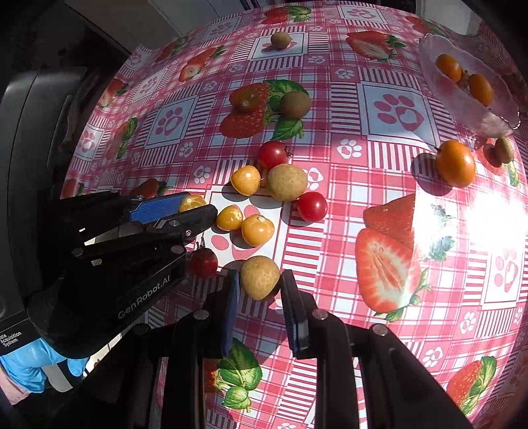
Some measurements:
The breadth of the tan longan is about 0.02 m.
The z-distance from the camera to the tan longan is 0.11 m.
